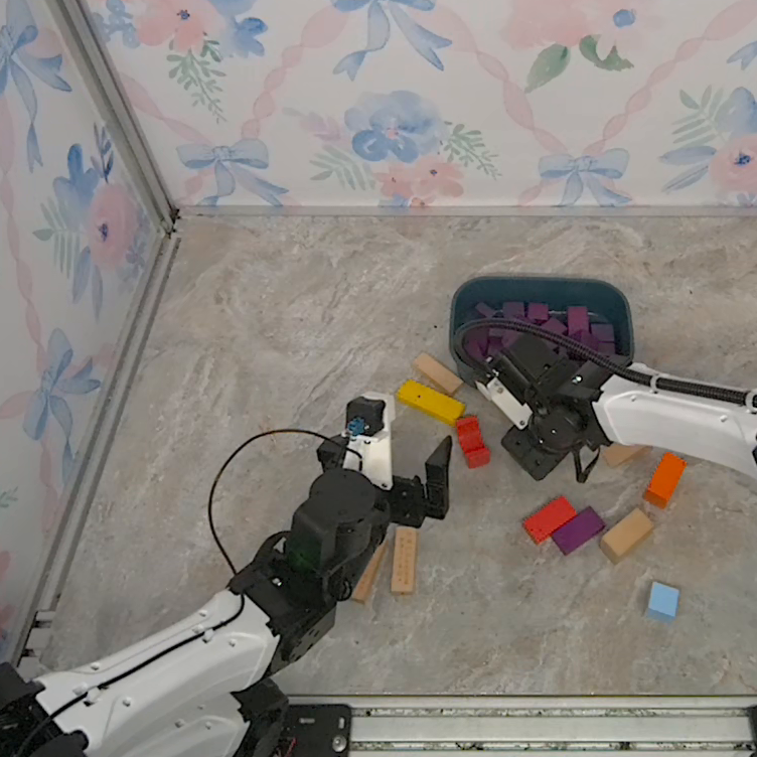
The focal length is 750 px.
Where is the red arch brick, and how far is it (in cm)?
(477, 453), 94.9 cm
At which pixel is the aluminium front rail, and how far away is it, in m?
(399, 743), 0.773 m
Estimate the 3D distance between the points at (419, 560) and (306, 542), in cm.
28.2
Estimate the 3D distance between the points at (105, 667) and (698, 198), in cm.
105.5
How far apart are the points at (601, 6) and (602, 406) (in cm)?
58.5
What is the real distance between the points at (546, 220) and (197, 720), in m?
0.84
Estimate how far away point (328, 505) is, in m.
0.63
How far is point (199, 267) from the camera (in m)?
1.17
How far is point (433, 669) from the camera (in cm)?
80.7
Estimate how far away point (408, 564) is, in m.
0.87
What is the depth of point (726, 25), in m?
1.02
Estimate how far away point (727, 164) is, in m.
1.21
